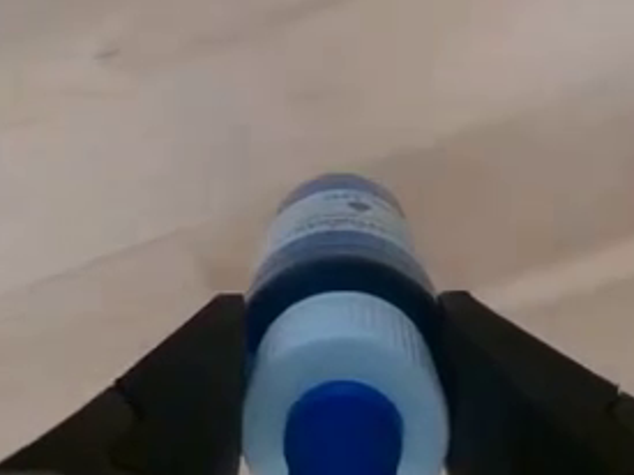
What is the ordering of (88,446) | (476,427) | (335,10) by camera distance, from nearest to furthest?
1. (88,446)
2. (476,427)
3. (335,10)

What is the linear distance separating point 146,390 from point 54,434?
0.034 feet

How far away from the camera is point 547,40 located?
214 millimetres

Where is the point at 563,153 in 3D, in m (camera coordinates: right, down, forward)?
(0.070, -0.025, 0.220)

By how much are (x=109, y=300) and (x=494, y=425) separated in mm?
172

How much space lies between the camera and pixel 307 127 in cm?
21.8

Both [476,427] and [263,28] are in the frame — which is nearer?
[476,427]

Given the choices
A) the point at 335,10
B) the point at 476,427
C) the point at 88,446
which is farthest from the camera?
the point at 335,10

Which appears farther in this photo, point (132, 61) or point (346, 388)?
point (132, 61)

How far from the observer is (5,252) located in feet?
0.740

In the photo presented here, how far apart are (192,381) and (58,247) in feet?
0.542

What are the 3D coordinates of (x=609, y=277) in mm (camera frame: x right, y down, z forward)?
(85, 11, 228)

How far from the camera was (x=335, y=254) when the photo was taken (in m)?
0.110

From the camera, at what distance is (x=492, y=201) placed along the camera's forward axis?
0.223m

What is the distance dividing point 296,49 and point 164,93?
4.1cm

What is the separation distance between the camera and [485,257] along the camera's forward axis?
0.744 feet

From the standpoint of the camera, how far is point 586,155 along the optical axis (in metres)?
0.221

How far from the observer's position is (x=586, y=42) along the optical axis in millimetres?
214

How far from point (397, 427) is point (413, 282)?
0.023 m

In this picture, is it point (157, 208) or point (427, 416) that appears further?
point (157, 208)

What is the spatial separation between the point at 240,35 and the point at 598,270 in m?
0.125

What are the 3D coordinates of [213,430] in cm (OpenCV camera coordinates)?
(-1.1, 2.1, 8.1)

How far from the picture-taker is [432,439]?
3.69 inches
